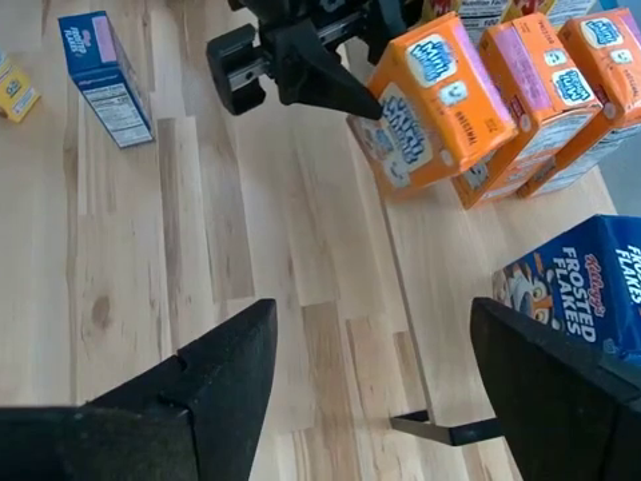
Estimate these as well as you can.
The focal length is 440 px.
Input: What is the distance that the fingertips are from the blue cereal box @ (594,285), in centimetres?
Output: approximately 16.3 centimetres
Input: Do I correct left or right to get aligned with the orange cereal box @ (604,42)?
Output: right
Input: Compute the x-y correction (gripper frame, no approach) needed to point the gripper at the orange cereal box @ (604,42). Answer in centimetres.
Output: right 15.0 centimetres; up 7.7 centimetres
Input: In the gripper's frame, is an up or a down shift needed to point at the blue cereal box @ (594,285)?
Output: down
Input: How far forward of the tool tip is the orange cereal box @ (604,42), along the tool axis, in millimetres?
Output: approximately 190 millimetres
